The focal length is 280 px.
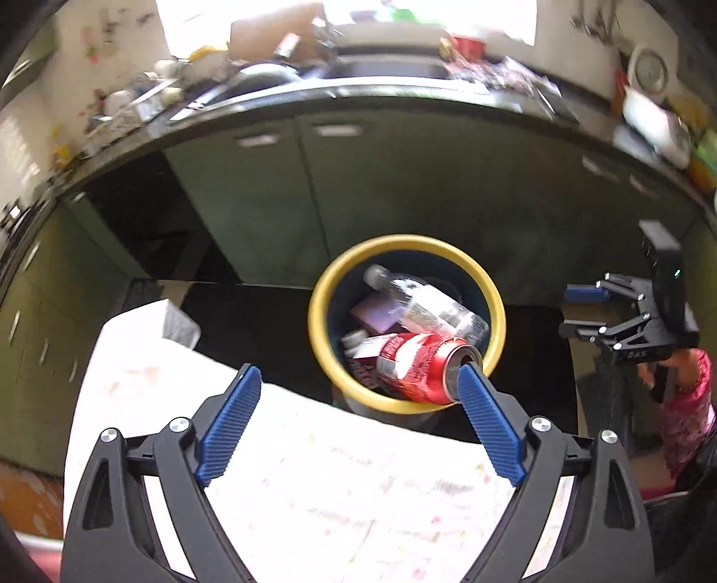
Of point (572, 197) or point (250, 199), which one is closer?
point (572, 197)

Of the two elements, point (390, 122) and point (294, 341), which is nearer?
point (390, 122)

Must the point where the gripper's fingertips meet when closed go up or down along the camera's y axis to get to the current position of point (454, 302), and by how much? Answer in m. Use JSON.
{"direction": "up", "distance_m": 0.026}

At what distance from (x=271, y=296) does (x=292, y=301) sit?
10.1cm

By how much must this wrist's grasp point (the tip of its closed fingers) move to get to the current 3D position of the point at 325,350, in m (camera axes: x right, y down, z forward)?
(-0.033, 0.025, 0.170)

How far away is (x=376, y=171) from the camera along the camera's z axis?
0.575 metres

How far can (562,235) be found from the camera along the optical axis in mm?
618

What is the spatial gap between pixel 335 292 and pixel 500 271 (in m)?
0.672

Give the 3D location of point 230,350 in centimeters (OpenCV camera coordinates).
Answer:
(-50.3, 21.9, 101.0)

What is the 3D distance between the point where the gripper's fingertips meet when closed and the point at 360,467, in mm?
121

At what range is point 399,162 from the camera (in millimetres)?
547

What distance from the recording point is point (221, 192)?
67.5 centimetres

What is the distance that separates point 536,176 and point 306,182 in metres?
0.552

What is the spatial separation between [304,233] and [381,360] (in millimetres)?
583

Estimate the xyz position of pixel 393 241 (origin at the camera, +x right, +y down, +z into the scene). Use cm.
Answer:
(5.2, -7.6, 37.6)

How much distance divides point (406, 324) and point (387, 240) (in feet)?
0.397

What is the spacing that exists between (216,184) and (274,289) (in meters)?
0.559

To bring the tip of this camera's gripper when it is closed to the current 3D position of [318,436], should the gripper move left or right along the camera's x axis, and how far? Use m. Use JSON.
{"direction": "left", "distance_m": 0.031}

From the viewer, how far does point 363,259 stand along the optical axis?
14.90 inches

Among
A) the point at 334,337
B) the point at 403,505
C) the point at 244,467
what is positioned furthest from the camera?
the point at 334,337

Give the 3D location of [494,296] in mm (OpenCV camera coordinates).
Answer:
(173, 1, 314)

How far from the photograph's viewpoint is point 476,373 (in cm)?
10.3

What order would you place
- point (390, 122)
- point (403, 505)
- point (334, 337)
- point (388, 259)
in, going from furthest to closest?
point (390, 122) → point (388, 259) → point (334, 337) → point (403, 505)

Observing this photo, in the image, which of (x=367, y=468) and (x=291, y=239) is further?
(x=291, y=239)

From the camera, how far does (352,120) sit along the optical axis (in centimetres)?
47.4

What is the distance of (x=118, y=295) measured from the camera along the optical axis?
3.827ft

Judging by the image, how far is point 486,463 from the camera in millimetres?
181
